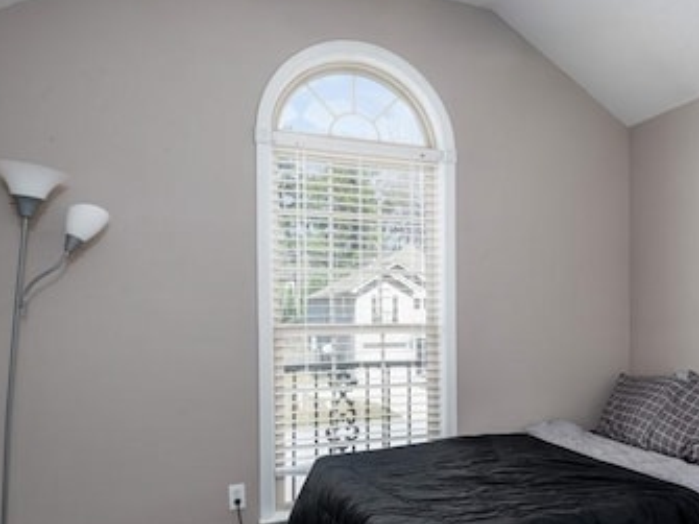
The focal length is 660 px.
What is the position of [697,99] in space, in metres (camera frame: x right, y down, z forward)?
(1.86, -0.88, 3.34)

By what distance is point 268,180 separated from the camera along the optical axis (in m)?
3.32

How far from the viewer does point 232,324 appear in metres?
3.23

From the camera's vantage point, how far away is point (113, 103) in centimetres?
320

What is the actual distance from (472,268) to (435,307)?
11.8 inches

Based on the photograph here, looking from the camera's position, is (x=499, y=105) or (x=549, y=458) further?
(x=499, y=105)

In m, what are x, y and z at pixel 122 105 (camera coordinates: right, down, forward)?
(-0.96, -0.67, 3.20)

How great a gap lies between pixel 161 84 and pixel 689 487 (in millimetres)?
2866

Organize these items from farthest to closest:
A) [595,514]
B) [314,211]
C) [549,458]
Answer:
[314,211], [549,458], [595,514]

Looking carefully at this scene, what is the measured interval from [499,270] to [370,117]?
1.06 metres

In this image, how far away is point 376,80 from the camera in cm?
363

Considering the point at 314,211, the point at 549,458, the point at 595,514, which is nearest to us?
the point at 595,514

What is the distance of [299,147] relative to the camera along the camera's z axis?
340 centimetres

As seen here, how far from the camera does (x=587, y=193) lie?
381cm

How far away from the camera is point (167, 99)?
10.7 feet

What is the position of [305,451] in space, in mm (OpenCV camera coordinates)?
(-208, 957, 3322)

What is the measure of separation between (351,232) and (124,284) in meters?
1.07

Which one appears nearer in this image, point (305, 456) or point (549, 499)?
point (549, 499)

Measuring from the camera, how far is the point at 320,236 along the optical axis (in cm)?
342

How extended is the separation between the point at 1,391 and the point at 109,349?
1.38ft

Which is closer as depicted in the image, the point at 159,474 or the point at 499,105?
the point at 159,474

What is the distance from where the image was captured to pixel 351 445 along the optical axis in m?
3.39

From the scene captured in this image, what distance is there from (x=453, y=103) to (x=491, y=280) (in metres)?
0.98
